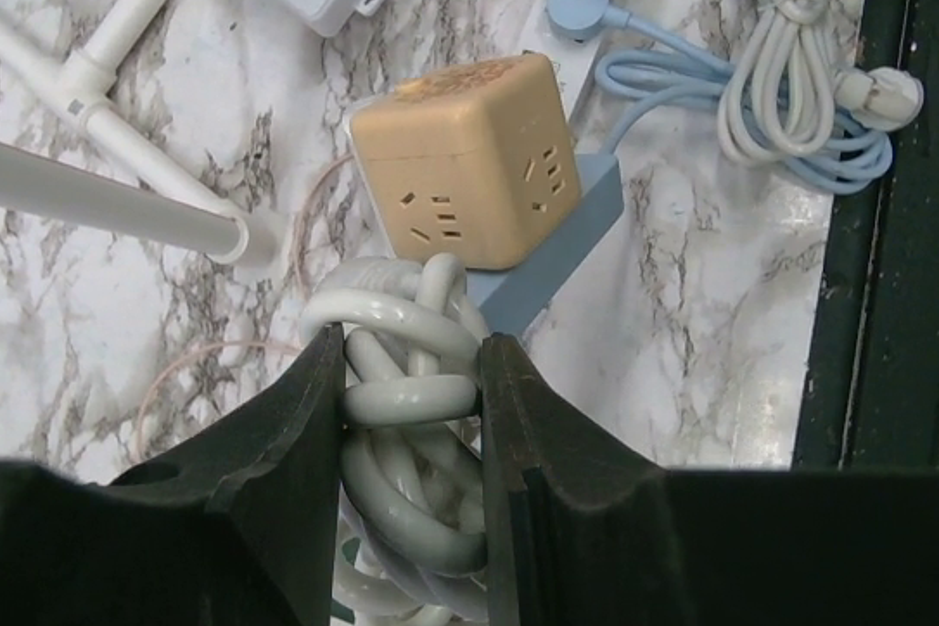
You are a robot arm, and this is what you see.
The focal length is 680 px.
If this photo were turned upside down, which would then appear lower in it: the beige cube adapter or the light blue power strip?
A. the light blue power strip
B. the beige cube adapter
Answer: B.
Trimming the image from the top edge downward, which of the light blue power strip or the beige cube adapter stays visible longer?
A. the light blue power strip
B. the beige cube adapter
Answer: A.
